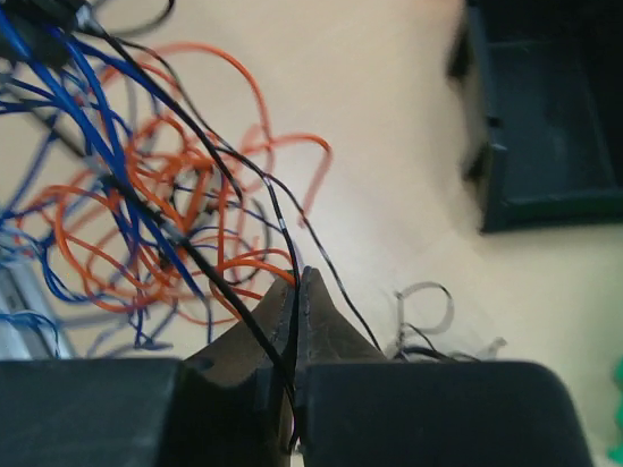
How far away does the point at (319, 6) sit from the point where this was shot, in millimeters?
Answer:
Estimated at 393 mm.
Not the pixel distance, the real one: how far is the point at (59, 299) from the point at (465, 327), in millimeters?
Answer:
Estimated: 299 mm.
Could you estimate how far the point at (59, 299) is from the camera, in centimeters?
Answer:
Roughly 34.1 cm.
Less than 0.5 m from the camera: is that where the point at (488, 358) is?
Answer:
yes
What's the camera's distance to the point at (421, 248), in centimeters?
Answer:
I'd estimate 32.6 cm.
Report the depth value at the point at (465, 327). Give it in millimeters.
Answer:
Somewhere near 308 mm.
